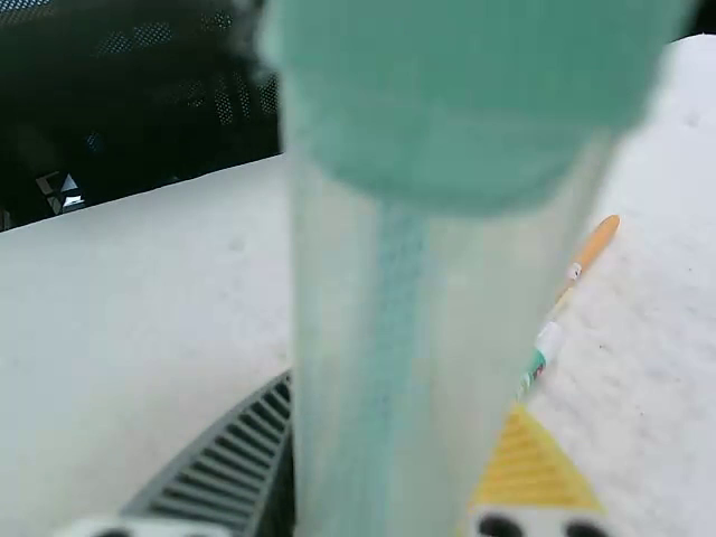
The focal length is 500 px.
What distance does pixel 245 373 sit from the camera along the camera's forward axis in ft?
0.897

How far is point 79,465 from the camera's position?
9.45 inches

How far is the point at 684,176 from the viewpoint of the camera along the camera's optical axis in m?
0.380

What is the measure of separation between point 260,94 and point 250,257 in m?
0.244

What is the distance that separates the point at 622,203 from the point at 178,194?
340 millimetres

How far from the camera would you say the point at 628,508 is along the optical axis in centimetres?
20.4

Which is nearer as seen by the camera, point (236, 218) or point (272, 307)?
point (272, 307)

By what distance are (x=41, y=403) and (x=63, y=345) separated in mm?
41

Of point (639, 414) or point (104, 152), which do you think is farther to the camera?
point (104, 152)

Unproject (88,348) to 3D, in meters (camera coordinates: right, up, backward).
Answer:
(-0.157, -0.045, -0.297)

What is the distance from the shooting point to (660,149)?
1.350 ft

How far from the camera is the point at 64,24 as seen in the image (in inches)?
16.01

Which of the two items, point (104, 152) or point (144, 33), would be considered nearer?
point (144, 33)

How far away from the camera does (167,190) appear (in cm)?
42.2

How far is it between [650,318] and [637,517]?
11.7 cm

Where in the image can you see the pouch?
(391,291)

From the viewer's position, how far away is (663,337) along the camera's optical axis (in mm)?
268

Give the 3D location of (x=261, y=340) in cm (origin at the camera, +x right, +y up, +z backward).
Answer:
(-5.5, -4.0, -29.1)
